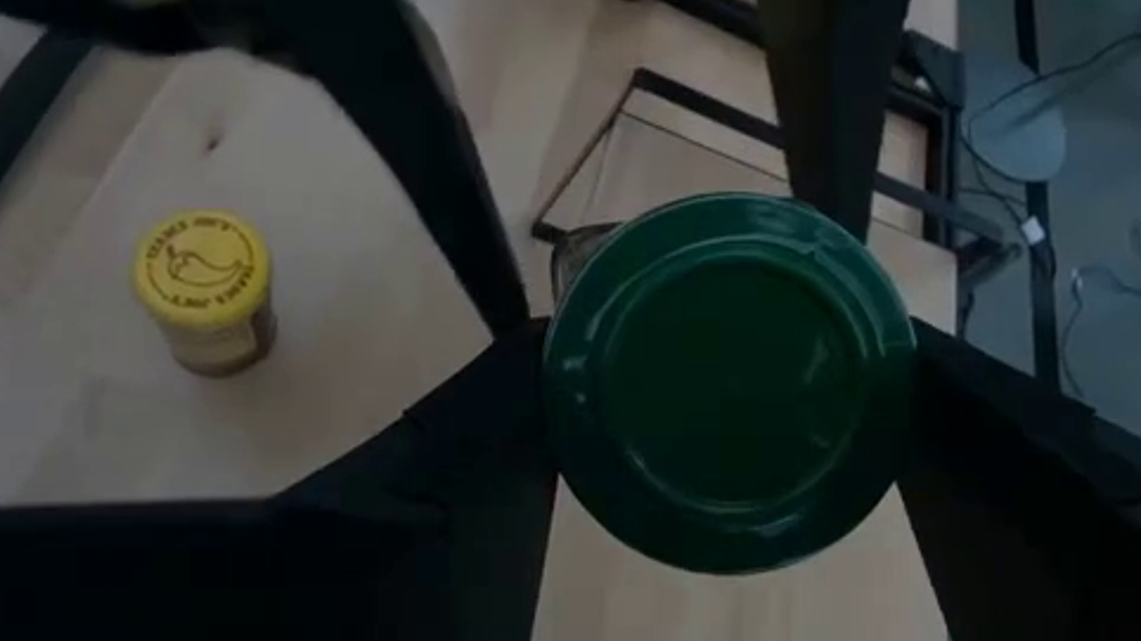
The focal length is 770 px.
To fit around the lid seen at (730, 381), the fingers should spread four centimetres.
